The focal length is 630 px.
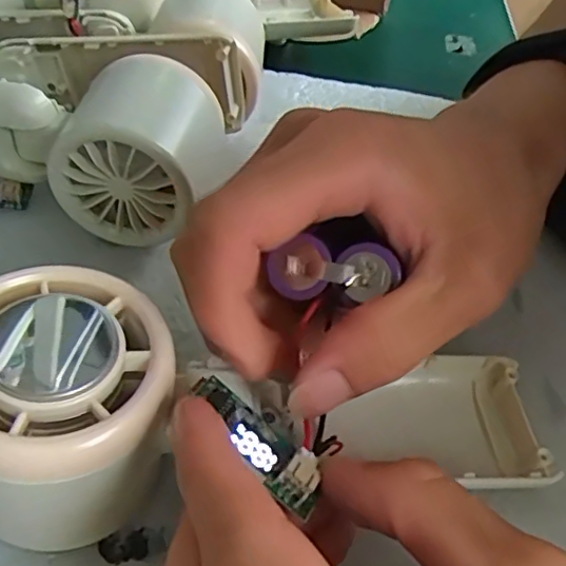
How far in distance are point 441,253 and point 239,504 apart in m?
0.082

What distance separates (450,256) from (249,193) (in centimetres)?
5.5

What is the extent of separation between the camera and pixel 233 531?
11.0 centimetres

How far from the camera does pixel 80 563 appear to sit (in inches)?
6.52

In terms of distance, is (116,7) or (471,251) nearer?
(471,251)

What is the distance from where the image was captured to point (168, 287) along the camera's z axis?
23.7 cm

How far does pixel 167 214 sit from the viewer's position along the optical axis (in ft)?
0.763

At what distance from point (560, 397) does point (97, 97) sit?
0.200 m

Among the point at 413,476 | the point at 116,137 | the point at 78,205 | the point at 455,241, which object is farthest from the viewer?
the point at 78,205

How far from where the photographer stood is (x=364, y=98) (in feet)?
1.131

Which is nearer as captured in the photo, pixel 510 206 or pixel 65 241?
pixel 510 206

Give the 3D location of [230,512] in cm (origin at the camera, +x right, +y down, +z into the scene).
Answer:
(-0.9, 4.1, 11.2)

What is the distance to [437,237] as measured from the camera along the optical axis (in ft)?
0.524

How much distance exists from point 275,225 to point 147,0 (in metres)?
0.211

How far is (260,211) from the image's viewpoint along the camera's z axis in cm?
14.0

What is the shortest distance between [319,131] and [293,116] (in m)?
0.028

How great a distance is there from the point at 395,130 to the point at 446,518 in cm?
8.8

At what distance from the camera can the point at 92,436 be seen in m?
0.135

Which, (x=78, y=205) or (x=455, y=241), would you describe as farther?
(x=78, y=205)

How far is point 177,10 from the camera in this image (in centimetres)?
30.5

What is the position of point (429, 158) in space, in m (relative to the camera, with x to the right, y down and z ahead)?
(0.036, -0.031, 0.156)

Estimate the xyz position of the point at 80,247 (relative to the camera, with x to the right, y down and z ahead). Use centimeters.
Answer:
(-8.0, -1.4, 24.9)

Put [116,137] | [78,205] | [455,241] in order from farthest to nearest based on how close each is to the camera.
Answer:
[78,205] → [116,137] → [455,241]
